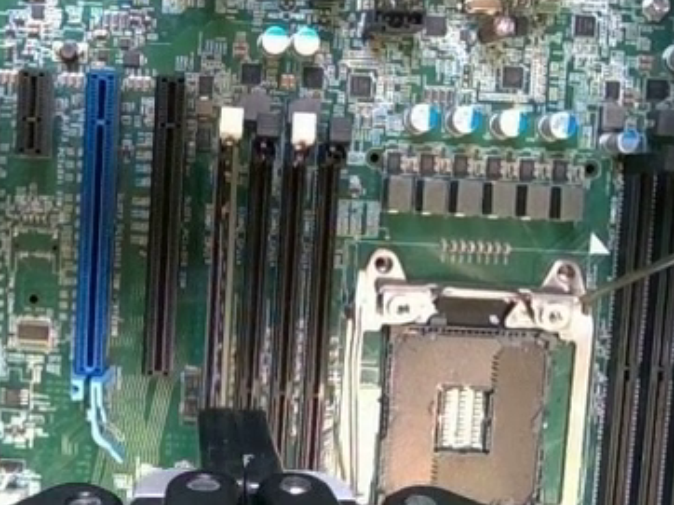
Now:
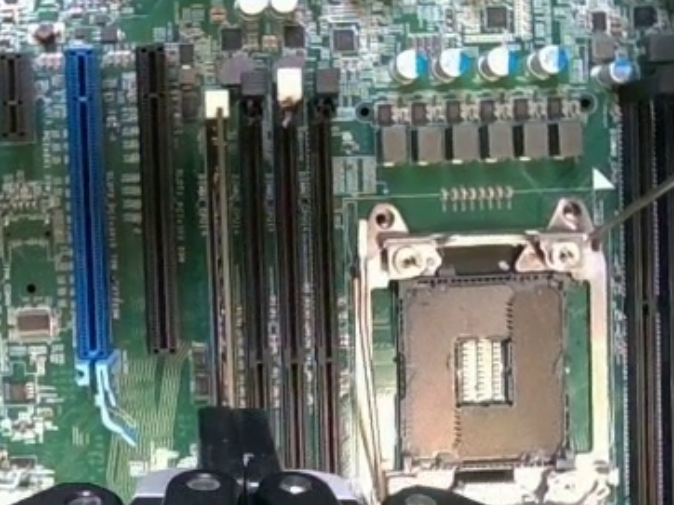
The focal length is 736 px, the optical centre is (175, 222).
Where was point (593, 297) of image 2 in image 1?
[577, 358]
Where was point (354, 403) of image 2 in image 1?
[336, 438]
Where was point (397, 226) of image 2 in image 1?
[395, 272]
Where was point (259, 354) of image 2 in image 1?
[249, 383]
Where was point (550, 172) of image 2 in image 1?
[548, 233]
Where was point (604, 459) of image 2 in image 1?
out of view
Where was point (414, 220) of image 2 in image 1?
[412, 268]
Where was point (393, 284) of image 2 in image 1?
[385, 328]
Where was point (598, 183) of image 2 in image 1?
[594, 248]
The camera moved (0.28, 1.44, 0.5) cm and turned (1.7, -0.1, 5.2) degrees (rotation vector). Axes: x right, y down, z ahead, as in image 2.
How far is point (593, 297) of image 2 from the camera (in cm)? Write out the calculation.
Same point in image 1: (577, 358)
Lens distortion: small
With the camera's turn undone = (577, 358) rotated by (-1.7, 0.1, -5.2) degrees = (593, 343)
Disparity in y = 343 - 297 = 46 px
Pixels from centre = 343 - 222 = 121 px
Depth = (focal length * move down - pixels from centre * move ahead) / disparity = (736 * 1.44 - 121 * 0.5) / 46 = (1059.84 - 60.5) / 46 = 999.34 / 46 = 21.7 cm
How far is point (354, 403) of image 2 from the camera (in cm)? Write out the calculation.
Same point in image 1: (336, 438)
Lens distortion: small
With the camera's turn undone = (336, 438) rotated by (-1.7, 0.1, -5.2) degrees = (359, 446)
Disparity in y = 446 - 403 = 43 px
Pixels from centre = 446 - 222 = 224 px
Depth = (focal length * move down - pixels from centre * move ahead) / disparity = (736 * 1.44 - 224 * 0.5) / 43 = (1059.84 - 112) / 43 = 947.84 / 43 = 22.0 cm
